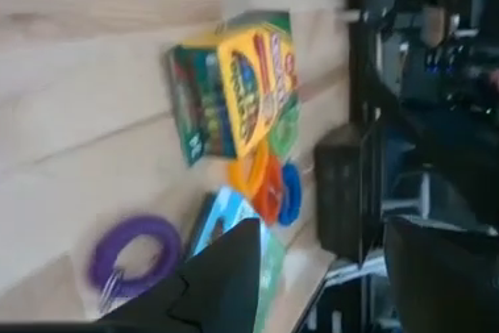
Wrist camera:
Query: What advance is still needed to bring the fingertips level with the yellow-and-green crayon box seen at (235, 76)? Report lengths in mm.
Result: 153 millimetres.
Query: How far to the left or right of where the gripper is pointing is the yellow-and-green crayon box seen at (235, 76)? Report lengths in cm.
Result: 4.2 centimetres left.
